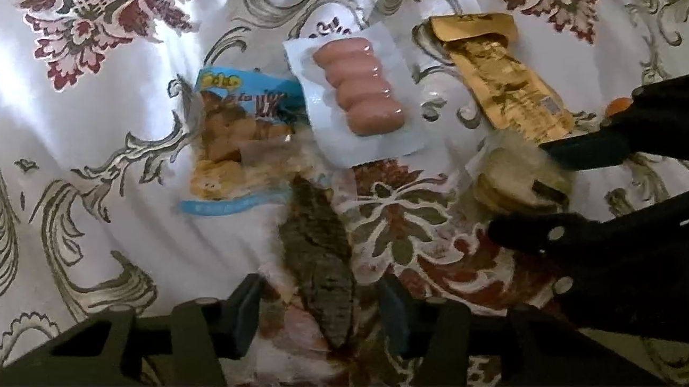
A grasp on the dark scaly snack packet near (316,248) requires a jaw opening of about 0.03 m.
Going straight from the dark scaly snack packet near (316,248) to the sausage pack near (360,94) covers 0.09 m.
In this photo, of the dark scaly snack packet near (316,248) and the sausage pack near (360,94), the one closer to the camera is the dark scaly snack packet.
